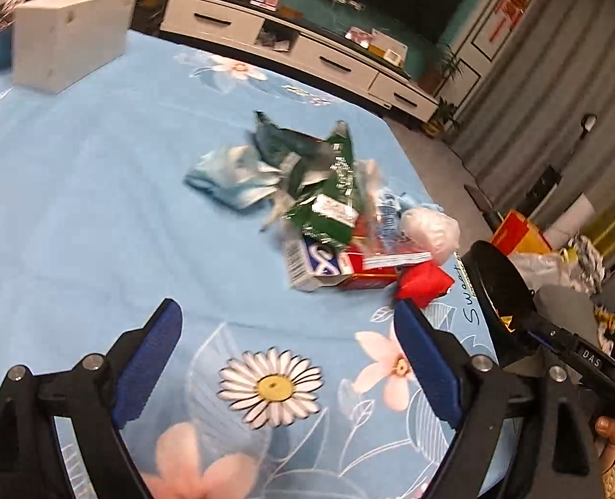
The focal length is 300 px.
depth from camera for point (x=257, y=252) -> about 245 millimeters
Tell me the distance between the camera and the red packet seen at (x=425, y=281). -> about 267 millimeters
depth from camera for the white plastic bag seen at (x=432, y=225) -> about 298 millimeters
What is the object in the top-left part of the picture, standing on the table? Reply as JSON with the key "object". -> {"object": "white box"}
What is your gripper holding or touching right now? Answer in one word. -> Nothing
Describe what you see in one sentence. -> A pile of crumpled wrappers, packets and a carton sits on a blue floral tablecloth, with a black bin beside the table and a white cabinet in the background.
